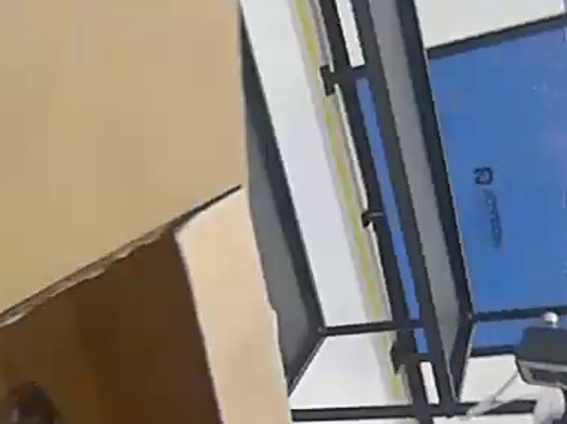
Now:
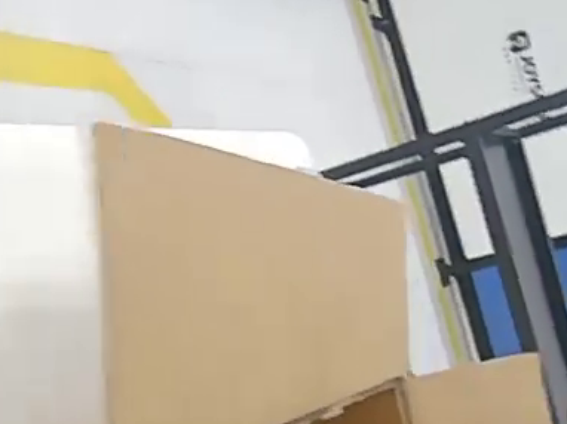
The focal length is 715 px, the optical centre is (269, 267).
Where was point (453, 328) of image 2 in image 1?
[335, 138]
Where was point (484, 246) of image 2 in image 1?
[358, 55]
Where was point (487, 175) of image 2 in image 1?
out of view
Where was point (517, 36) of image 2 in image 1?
out of view
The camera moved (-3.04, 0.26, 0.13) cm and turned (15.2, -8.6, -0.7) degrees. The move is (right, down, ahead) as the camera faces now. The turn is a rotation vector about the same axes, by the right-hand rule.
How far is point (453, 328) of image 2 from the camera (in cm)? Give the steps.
In image 1: (335, 138)
Lens distortion: small
Corrected for the turn = (335, 138) rotated by (-15.2, 8.6, 0.7) degrees = (445, 330)
Disparity in x = 445 - 453 = -8 px, too small to triangulate
Depth ≈ 315.2 cm
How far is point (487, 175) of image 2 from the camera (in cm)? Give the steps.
In image 1: out of view, so can't triangulate
Depth ≈ 103.0 cm
